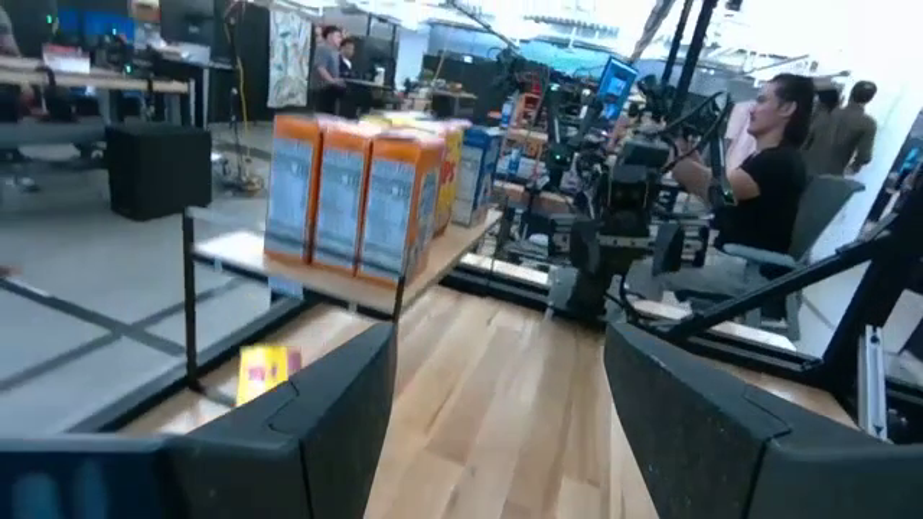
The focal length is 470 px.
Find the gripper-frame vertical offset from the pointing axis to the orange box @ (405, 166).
Shift 0.3 centimetres up to line up.
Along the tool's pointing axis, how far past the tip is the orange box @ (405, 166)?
Estimated 26.7 centimetres.
